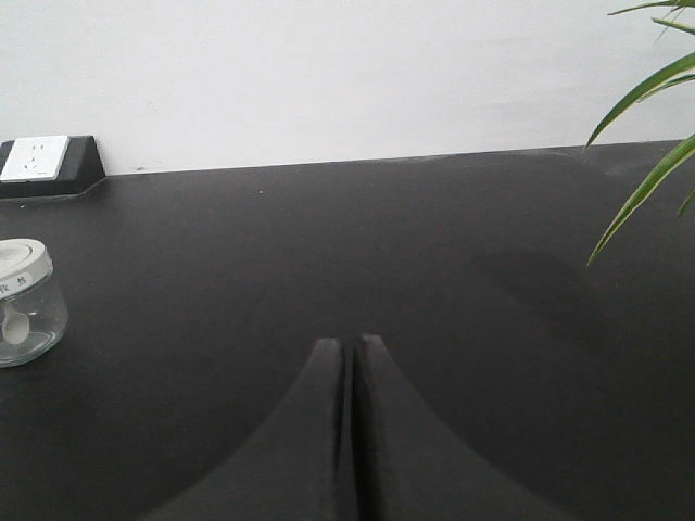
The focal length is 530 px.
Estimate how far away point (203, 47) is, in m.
0.79
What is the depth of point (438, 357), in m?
0.39
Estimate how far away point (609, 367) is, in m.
0.37
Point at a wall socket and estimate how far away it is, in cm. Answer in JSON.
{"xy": [35, 160], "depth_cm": 81.7}
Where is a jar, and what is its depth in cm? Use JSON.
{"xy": [33, 304], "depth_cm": 40.8}
